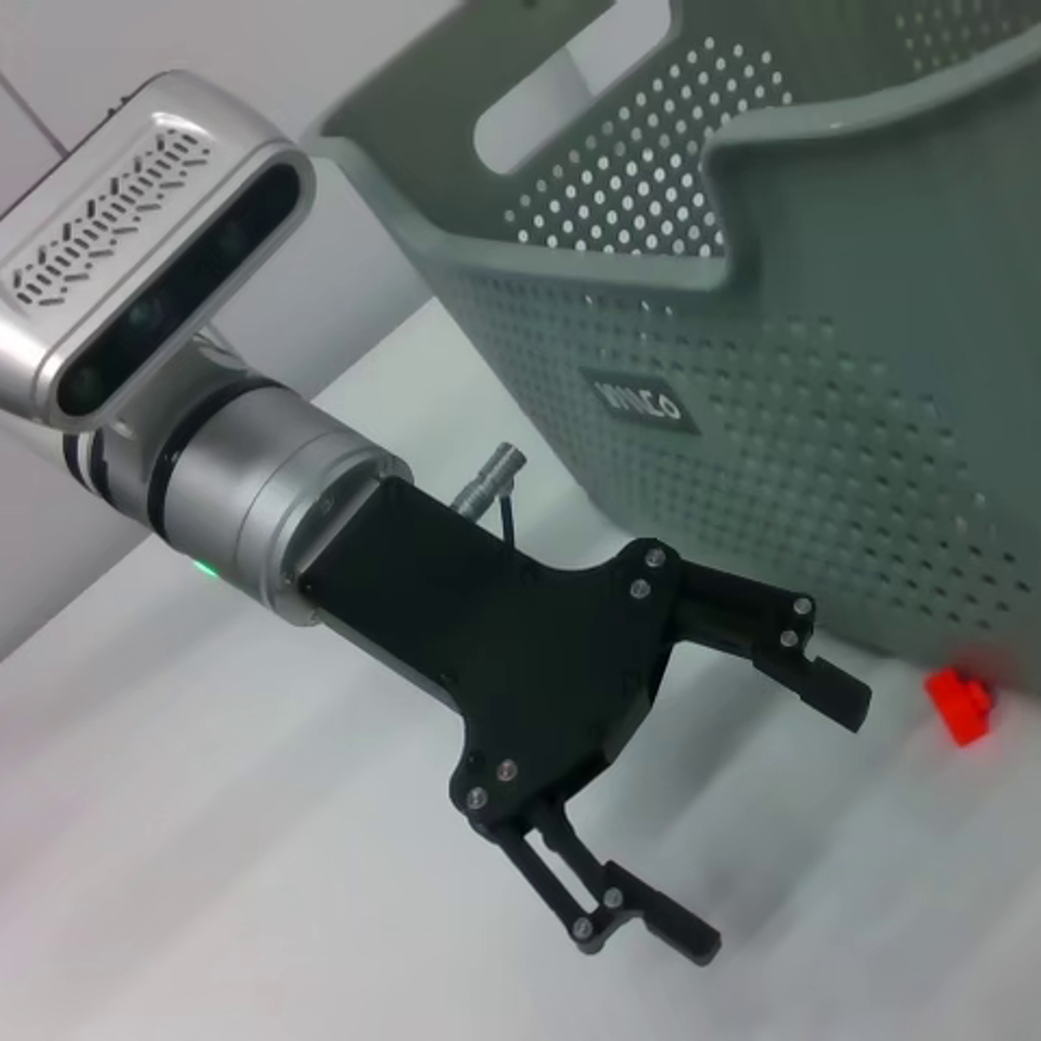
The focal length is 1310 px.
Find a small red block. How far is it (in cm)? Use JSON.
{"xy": [961, 703], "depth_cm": 37.5}
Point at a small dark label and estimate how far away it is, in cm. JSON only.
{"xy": [636, 406], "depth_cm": 40.7}
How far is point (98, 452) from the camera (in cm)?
36.4
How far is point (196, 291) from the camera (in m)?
0.32
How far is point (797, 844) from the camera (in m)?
0.39
